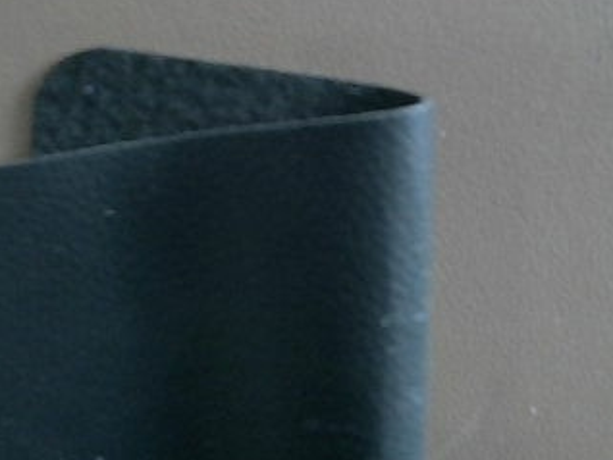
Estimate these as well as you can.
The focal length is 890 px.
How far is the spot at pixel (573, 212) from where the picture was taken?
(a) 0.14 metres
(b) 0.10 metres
a
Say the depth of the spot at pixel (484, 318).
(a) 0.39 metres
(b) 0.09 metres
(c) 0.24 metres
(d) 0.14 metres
d
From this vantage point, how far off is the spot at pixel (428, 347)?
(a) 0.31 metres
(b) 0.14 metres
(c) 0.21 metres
b
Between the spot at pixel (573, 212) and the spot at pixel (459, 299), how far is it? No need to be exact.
0.02 metres
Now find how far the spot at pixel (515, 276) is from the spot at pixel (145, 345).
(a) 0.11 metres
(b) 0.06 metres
b
